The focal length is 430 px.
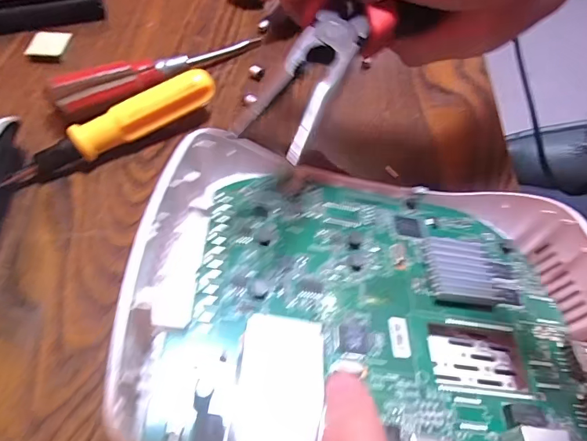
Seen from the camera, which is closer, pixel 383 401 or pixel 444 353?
pixel 383 401

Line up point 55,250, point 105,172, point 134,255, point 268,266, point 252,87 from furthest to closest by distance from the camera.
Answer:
point 252,87 → point 105,172 → point 55,250 → point 268,266 → point 134,255

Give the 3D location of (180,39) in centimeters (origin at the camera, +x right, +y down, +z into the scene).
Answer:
(-8.3, -13.4, 31.8)

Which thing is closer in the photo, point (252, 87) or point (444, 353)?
point (444, 353)

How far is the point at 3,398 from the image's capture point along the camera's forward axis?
171 millimetres

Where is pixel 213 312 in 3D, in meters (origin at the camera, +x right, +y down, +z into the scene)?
(-0.028, 0.032, 0.151)

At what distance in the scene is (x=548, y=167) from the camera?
51.8cm

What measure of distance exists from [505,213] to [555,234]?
24 millimetres

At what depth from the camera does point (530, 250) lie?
8.28 inches

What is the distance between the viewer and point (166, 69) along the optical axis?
0.892 ft

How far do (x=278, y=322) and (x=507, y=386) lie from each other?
3.97 inches

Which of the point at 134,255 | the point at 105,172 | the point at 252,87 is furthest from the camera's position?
the point at 252,87

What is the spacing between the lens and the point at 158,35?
31.2 centimetres

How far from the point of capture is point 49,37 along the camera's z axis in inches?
11.39

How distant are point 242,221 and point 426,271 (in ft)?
0.269

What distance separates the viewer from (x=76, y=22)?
0.309 meters

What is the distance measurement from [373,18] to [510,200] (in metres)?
0.115

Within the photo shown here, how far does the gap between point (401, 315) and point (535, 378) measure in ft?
0.186

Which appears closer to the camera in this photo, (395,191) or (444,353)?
(444,353)

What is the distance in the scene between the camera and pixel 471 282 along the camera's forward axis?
0.189 meters

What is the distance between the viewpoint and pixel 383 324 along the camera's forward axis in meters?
0.165

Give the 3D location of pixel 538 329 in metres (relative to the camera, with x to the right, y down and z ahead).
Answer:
(0.104, 0.046, 0.183)

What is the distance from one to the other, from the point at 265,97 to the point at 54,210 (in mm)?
142
